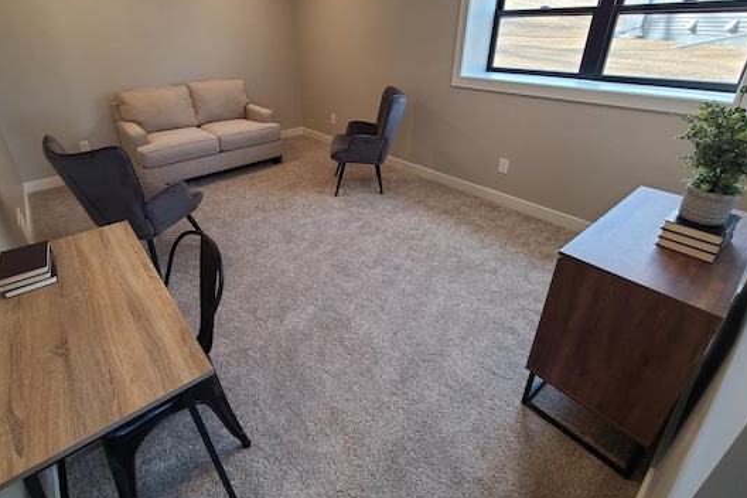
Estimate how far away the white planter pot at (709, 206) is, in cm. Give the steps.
Opposite edges: (681, 202), (732, 212)
Real span ≈ 16.9 cm
Span in the image = √((732 - 681)² + (212 - 202)²) = 52 px
Focal length ≈ 360 px
Distance from the camera = focal length · real span / span in the image = 360 · 16.9 / 52 = 117.0 cm
